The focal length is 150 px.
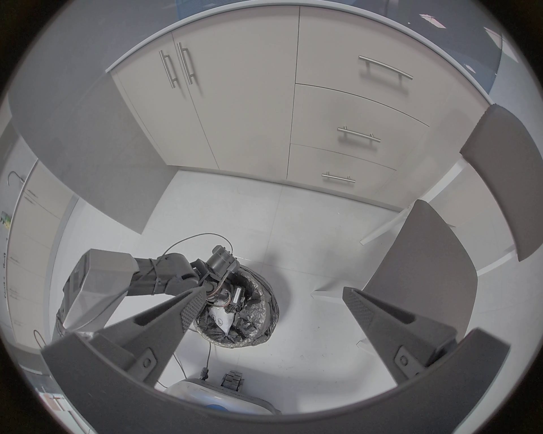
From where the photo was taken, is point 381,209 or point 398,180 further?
point 381,209

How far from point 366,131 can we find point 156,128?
92.3cm

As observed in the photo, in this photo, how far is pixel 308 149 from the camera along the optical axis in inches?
20.83

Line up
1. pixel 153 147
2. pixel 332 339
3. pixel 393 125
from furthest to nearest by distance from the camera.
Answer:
pixel 153 147 > pixel 332 339 > pixel 393 125

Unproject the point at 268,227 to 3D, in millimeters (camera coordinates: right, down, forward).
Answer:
(-13, 53, 732)

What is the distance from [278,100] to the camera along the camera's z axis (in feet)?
1.254

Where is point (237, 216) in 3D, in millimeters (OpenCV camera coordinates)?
(-181, -4, 764)

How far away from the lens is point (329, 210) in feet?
2.522

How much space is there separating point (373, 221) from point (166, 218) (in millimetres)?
1214

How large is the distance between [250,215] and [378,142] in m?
0.650

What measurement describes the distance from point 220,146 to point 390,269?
73.7cm

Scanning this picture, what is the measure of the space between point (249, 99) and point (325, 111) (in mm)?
249

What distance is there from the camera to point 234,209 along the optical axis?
2.567ft

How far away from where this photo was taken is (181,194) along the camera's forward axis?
84.0cm

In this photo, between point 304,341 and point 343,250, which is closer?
point 304,341

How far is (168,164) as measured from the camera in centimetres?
81.0

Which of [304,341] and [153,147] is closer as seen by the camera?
[304,341]

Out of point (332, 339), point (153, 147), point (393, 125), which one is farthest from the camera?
point (153, 147)

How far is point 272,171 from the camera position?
69.3 cm

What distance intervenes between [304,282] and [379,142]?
63.0 centimetres

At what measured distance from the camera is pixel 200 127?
52.9cm

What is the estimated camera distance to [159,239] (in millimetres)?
707

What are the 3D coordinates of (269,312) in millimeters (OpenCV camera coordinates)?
(-4, 269, 366)
